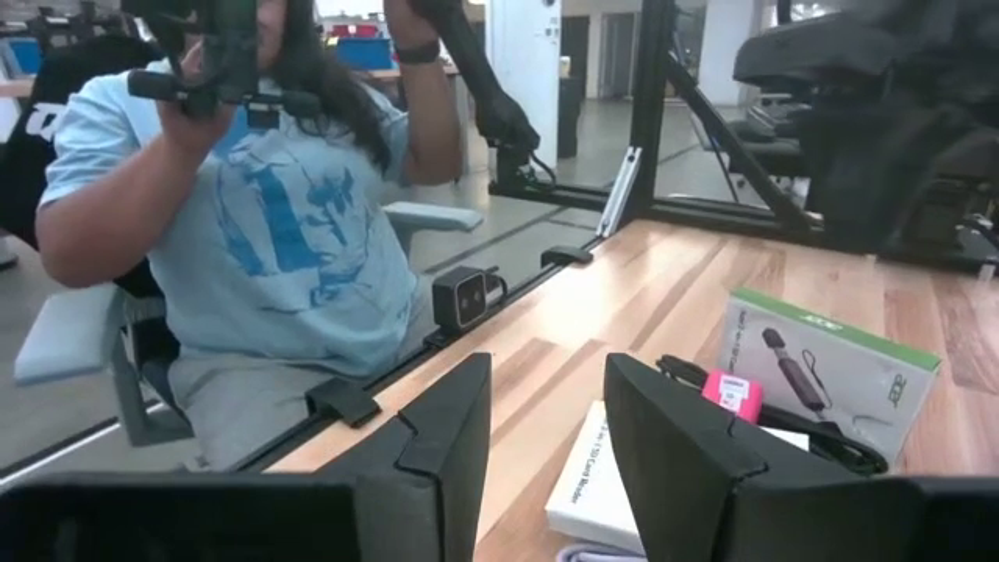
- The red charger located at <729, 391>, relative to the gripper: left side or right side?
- From what I can see, right.
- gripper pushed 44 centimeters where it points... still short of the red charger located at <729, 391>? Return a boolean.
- False
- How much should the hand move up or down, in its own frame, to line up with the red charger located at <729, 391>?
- The gripper should go 11.8 centimeters down.
